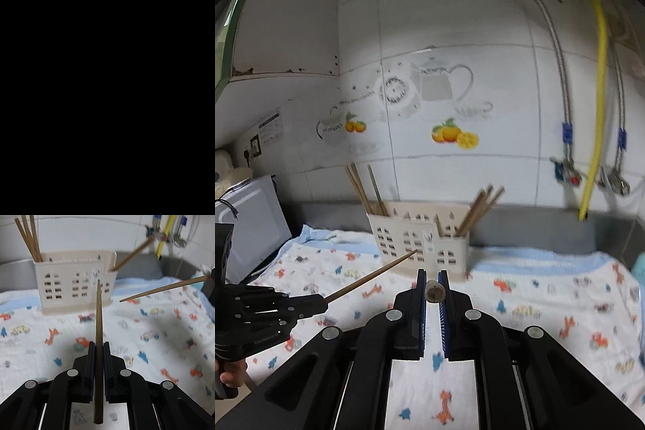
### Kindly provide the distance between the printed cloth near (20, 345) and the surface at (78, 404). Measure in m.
0.171

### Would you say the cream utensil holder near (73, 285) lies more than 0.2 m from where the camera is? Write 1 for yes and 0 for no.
1

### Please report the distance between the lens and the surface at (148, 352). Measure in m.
0.297

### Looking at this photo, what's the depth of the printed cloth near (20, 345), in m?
0.249

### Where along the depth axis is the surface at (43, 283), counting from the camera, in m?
0.259

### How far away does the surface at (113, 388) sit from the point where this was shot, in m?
0.073

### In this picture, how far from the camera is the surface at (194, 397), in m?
0.224

